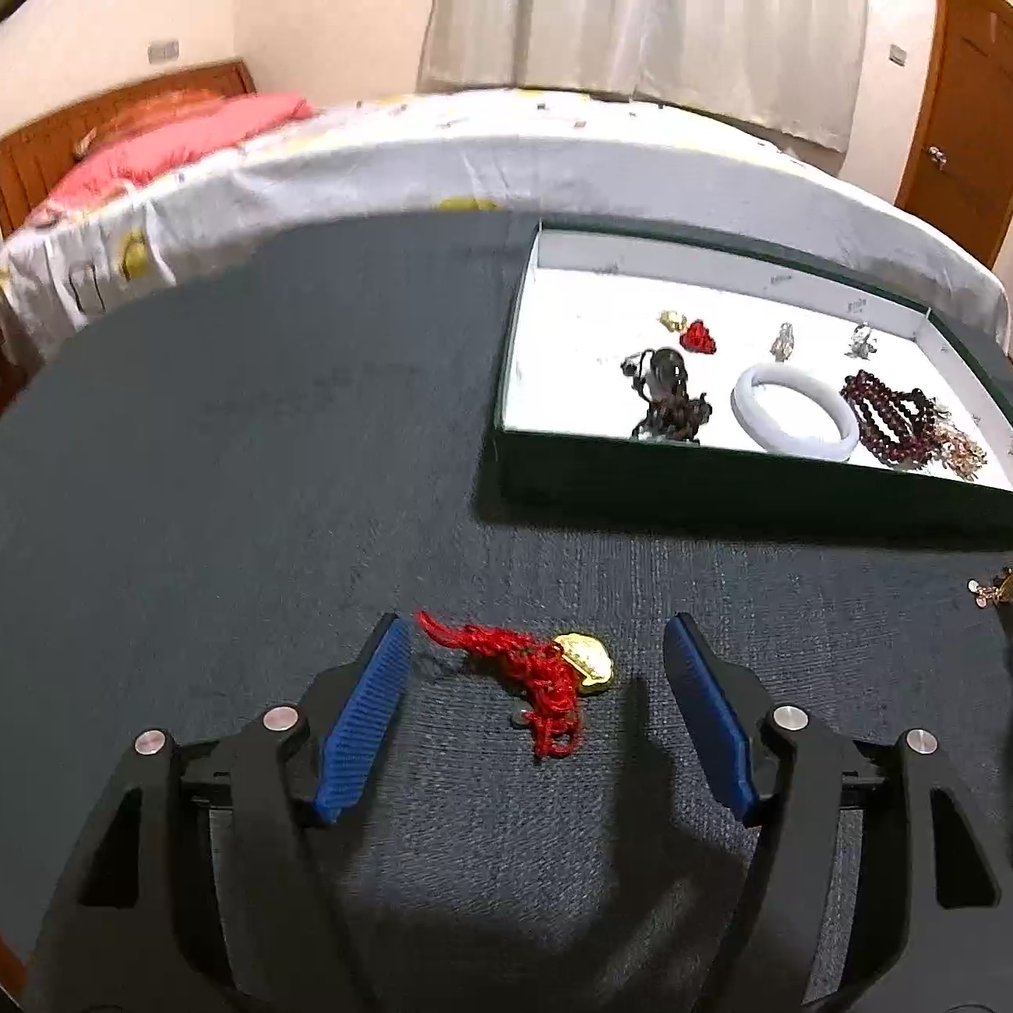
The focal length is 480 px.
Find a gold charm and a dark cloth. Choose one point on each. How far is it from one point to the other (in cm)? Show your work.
Gold charm: at (587, 655), depth ≈ 13.2 cm
Dark cloth: at (254, 462), depth ≈ 18.2 cm
Offset in the image plane ≈ 15.0 cm
Depth offset = 18.2 − 13.2 = 5.0 cm
Straight-line distance = √(offset in the image plane² + depth offset²) = √(15.0² + 5.0²) = 15.8 cm
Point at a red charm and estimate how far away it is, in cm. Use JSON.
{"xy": [527, 659], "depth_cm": 13.1}
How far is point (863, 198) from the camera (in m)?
0.436
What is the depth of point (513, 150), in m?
0.438
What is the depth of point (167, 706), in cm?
11.4
